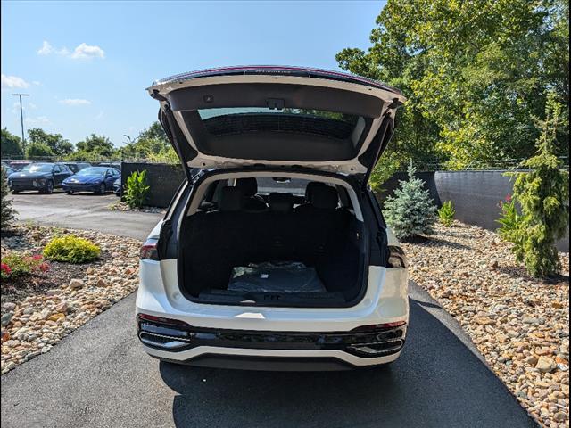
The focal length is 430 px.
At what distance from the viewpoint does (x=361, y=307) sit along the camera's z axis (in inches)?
105

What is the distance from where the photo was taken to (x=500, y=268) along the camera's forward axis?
648 centimetres

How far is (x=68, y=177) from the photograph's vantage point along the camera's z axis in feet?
67.1

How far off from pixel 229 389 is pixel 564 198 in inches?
193

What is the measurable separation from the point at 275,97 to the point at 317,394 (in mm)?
2015

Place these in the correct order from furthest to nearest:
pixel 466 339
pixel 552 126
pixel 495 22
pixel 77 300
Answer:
pixel 495 22
pixel 552 126
pixel 77 300
pixel 466 339

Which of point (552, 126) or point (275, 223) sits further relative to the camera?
point (552, 126)

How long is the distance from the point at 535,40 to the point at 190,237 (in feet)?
44.1

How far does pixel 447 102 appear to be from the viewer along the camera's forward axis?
1695cm

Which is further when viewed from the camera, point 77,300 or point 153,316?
point 77,300

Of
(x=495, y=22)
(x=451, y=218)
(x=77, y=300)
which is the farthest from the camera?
(x=495, y=22)

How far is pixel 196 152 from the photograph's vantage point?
3275 mm

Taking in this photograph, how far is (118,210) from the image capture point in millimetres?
13719

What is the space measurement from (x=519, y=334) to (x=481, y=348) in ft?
1.81

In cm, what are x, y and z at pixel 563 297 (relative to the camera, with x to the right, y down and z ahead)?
(335, 101, 515)

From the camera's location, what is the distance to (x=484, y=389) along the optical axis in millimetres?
3078

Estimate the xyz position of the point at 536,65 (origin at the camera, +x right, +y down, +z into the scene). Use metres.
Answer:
(7.50, -4.44, 12.74)

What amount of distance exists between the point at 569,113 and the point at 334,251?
1221 centimetres

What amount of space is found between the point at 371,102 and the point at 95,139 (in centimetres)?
6013

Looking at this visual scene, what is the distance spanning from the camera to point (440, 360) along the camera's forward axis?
3.50 meters

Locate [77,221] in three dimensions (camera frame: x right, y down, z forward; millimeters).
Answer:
(-5273, 192, 10797)

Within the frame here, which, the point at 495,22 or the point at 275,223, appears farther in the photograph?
the point at 495,22

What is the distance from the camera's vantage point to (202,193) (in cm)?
350
